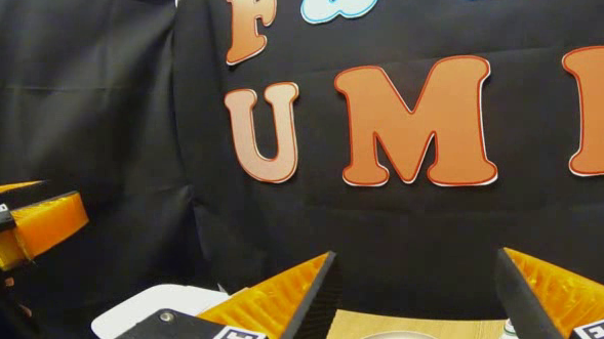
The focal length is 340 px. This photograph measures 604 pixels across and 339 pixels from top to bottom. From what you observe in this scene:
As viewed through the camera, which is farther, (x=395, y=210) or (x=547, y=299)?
(x=395, y=210)

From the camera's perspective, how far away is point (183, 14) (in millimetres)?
1017

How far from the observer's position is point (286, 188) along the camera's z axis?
2.953 ft

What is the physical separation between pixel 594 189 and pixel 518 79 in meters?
0.321

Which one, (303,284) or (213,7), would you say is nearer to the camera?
(303,284)

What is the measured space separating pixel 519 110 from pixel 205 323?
2.184 ft

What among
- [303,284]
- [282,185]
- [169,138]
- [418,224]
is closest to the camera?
[303,284]

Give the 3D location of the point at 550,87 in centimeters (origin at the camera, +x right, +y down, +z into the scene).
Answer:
(48.4, -17.2, 49.1)

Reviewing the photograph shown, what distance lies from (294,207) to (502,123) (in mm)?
579

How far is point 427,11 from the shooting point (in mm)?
606

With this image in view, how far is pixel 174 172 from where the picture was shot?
3.764ft

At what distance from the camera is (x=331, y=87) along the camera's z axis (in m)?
0.768

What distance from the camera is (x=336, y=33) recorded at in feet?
2.422

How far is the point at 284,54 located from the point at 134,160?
694 millimetres

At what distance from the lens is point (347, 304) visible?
869 mm

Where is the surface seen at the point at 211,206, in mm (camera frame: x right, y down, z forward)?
(-315, 150, 1098)

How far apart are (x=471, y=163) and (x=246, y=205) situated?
675mm

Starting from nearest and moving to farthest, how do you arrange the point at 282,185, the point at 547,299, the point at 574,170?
the point at 547,299
the point at 574,170
the point at 282,185

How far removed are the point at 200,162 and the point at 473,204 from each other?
33.39 inches

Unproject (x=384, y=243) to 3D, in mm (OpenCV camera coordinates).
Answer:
(186, 208, 767)

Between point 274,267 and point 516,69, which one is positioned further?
point 274,267

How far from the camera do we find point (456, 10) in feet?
1.863

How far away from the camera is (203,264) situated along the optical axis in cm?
115.3
